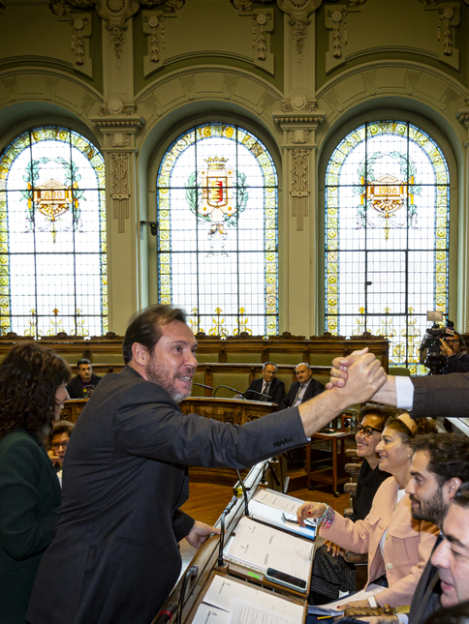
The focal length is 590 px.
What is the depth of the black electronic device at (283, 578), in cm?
216.2
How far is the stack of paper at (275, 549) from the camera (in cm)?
238.3
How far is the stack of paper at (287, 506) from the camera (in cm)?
287.5
